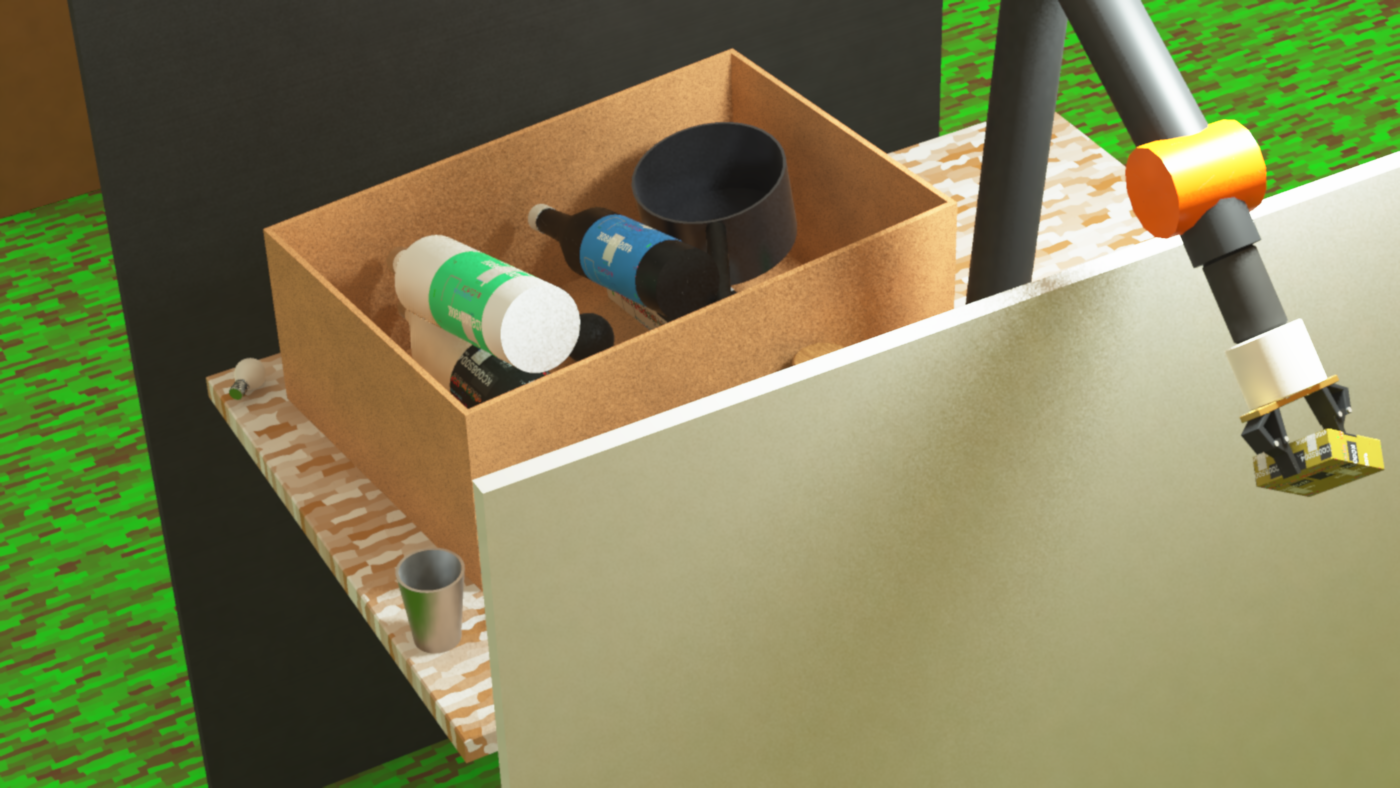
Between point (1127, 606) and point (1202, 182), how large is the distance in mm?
586

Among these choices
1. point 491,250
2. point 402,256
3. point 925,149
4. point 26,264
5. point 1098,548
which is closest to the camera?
point 1098,548

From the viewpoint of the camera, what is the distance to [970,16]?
18.336 ft

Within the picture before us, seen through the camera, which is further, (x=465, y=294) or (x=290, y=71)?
(x=290, y=71)

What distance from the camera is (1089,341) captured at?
8.724 ft

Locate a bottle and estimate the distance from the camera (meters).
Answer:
(486, 302), 2.852 meters

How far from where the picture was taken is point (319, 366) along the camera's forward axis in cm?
303.2

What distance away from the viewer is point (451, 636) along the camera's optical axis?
2.808 metres

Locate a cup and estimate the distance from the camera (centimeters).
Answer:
(433, 597), 276.1 centimeters

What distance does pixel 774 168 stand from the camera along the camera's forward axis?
10.522 ft

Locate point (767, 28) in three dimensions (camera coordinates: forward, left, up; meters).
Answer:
(3.645, -0.085, 0.458)

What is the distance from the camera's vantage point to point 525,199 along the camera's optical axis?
10.517 ft

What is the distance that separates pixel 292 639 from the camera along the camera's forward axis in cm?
379.3

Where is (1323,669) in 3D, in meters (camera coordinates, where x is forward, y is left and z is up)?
(3.124, -0.669, -0.296)

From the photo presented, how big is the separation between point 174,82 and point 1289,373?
139.4 cm

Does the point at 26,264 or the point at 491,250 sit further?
the point at 26,264

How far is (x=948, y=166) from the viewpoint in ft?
11.437

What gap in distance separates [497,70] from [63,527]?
1332 millimetres

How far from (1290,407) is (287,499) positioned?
40.51 inches
